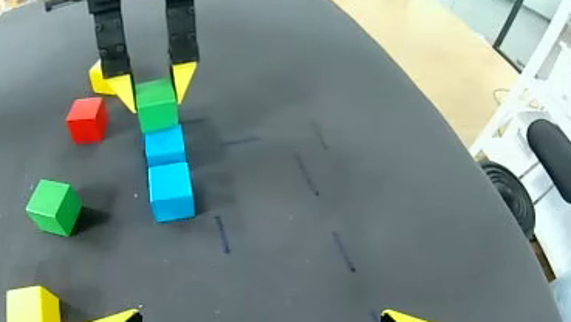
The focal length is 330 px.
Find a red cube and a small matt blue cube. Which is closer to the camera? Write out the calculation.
Red cube: pixel (88, 118), depth ≈ 24.7 cm
Small matt blue cube: pixel (172, 195), depth ≈ 21.6 cm
Depths: 21.6 < 24.7
Closer: small matt blue cube
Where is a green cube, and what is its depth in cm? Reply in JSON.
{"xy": [54, 203], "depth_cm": 19.8}
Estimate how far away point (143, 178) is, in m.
0.255
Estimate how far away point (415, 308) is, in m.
0.222
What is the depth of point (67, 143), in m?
0.265
